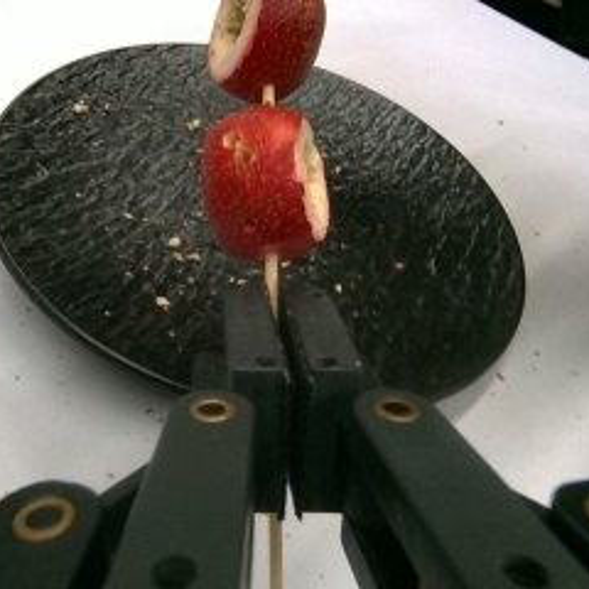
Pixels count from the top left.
(1) What's the minimum gripper opening that fits around the red fruit at pixel column 266, row 204 in meters? Digits only.
Solution: 0.022
(2) Is the red fruit at pixel column 266, row 204 nearer the camera than the black textured plate at pixel column 119, row 263, or is it the reverse?
Solution: red fruit
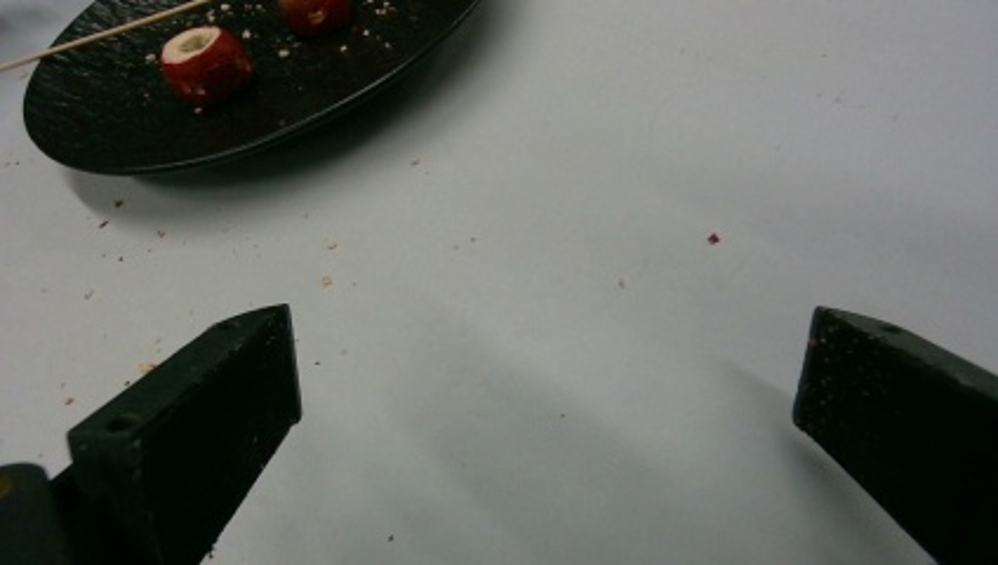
(3) Is the black textured plate at pixel column 109, row 121 nearer the camera than the thin wooden skewer at pixel column 125, row 27, or is it the reverse?
Solution: black textured plate
